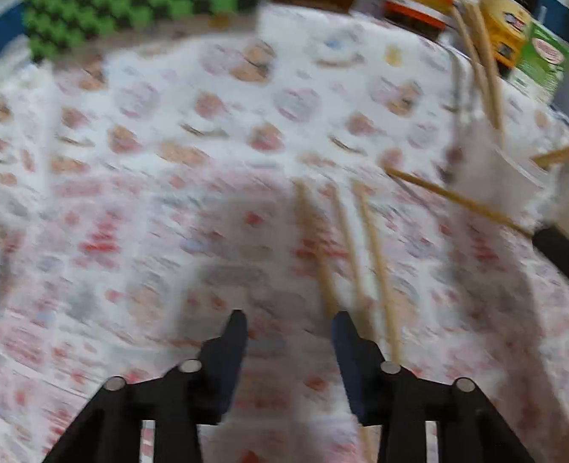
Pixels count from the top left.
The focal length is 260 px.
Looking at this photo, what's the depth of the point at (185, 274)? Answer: I'd estimate 165 mm.
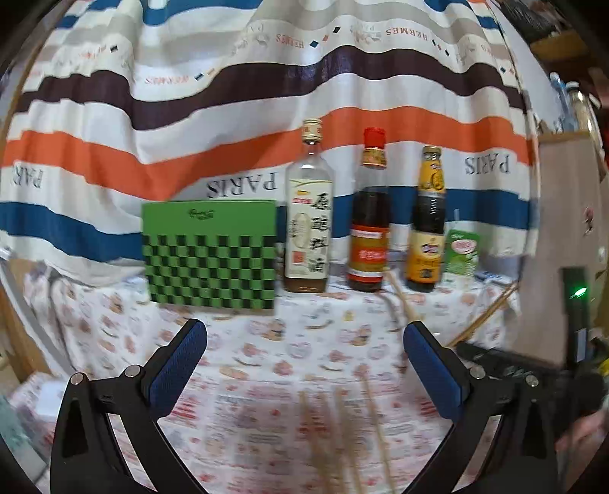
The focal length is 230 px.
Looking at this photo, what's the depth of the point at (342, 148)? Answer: I'd estimate 329 mm.
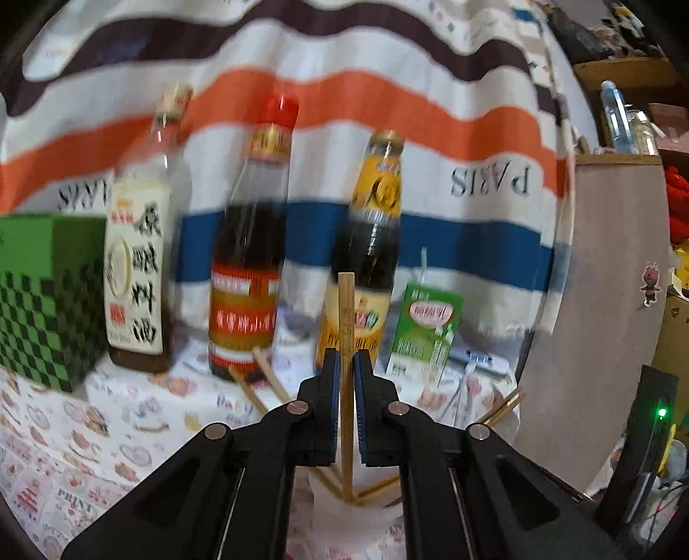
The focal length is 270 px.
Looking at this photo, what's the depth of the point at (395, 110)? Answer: I'd estimate 226 mm.
